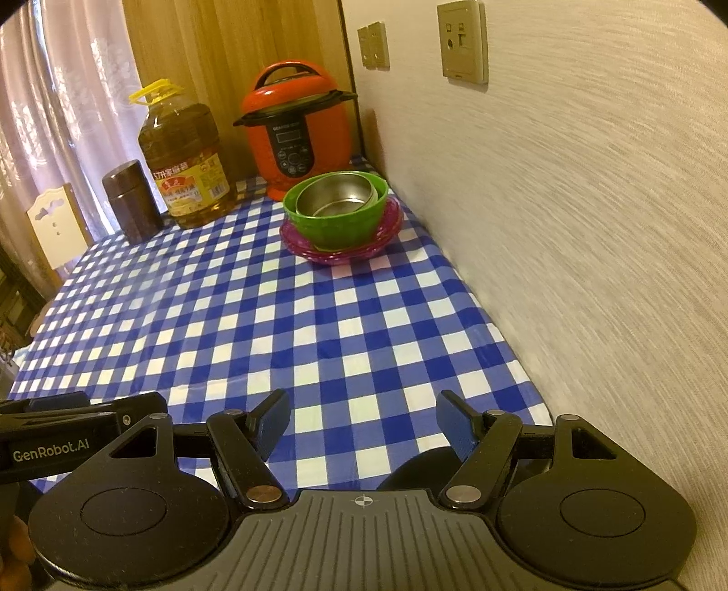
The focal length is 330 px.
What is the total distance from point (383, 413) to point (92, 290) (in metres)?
0.699

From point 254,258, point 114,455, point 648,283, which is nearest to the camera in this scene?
point 114,455

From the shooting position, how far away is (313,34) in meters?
0.595

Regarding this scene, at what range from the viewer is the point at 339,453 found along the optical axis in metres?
0.291

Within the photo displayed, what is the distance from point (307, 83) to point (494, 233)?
46.9 cm

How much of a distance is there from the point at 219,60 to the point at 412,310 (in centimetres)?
73.5

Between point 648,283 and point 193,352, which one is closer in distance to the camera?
point 648,283

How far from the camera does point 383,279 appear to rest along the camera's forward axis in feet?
1.495

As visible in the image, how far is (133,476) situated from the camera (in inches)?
2.13

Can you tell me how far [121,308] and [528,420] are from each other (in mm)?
661

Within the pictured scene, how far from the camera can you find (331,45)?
0.623 m

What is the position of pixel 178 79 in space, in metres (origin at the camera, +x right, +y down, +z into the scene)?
(-0.440, -0.565, 0.583)

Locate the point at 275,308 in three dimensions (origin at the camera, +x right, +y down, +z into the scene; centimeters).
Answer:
(-11.6, -0.9, 44.8)

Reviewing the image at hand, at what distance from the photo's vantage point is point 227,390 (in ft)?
1.181

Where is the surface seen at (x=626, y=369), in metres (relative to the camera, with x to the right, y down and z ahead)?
(0.179, 0.037, 0.178)

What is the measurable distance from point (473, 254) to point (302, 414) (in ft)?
0.877

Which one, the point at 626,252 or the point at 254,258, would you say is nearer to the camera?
the point at 626,252

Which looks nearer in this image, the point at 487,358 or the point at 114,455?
the point at 114,455

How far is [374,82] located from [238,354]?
555mm

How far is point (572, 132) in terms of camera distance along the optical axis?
0.171 meters

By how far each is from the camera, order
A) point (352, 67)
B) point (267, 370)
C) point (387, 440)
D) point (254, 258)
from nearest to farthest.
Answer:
point (387, 440) → point (267, 370) → point (254, 258) → point (352, 67)

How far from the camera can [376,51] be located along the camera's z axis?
1.497 ft

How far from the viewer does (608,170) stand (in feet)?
0.503
